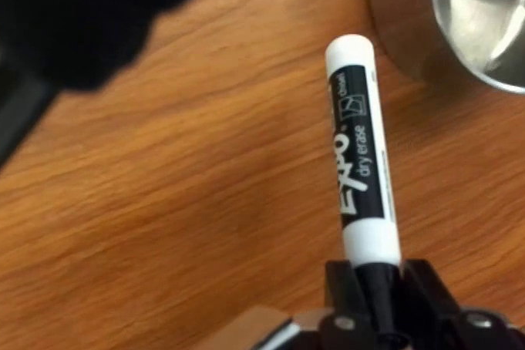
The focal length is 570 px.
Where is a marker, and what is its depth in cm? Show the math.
Pixel: (371, 243)
Edges: (339, 196), (392, 189)
Size in pixels = sqrt((392 - 339)**2 + (196 - 189)**2) = 53 px
Real size ~ 1.6 cm
Distance = focal length * real size / size in pixels = 570 * 1.6 / 53 = 17.2 cm
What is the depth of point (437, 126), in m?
0.296
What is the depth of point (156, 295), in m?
0.275
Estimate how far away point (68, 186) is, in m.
0.252
